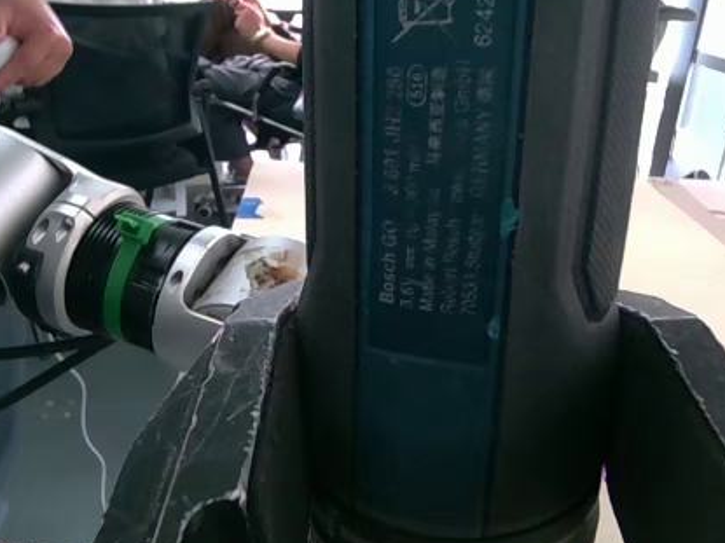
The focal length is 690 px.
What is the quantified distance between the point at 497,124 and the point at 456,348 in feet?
0.07

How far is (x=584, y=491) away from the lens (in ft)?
0.26

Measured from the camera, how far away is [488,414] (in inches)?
2.80

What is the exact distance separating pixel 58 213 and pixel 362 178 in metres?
0.23

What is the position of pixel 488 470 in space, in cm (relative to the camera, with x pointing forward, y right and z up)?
(7.4, 1.3, -2.1)

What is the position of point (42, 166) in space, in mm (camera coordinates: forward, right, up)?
(283, -128, 42)

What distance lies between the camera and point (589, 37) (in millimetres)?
58

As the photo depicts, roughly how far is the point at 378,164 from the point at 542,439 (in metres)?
0.03

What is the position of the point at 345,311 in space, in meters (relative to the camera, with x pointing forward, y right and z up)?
(0.072, -0.002, -0.004)

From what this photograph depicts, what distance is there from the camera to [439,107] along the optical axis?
6.1 cm

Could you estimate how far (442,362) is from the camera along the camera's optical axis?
70 mm

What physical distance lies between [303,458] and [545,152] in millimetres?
44

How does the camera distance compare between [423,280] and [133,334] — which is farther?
[133,334]

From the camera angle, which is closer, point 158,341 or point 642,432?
point 642,432

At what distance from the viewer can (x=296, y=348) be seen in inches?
3.14

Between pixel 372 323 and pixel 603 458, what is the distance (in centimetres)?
3.4

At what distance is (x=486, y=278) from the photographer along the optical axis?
0.215 feet

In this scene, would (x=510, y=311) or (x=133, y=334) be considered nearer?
(x=510, y=311)

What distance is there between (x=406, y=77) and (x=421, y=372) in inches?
1.16

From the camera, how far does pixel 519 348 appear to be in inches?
2.68

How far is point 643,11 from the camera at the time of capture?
59mm
